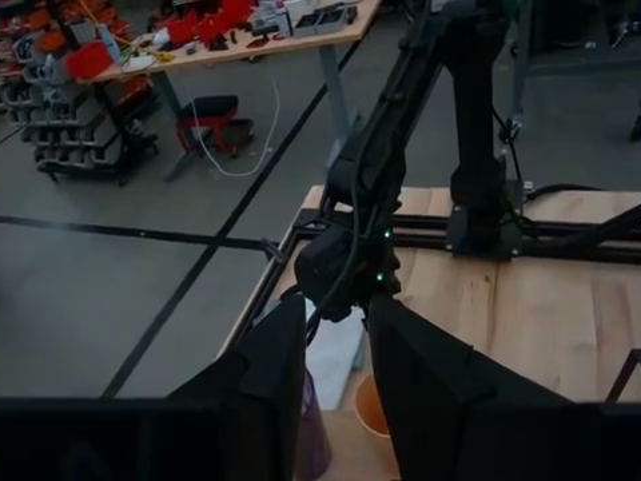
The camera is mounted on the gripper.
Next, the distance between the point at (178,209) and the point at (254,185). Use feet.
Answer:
1.7
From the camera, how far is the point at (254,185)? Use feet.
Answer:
9.3
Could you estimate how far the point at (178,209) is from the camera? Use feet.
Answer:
9.2
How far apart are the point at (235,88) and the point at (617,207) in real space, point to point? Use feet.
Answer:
12.6
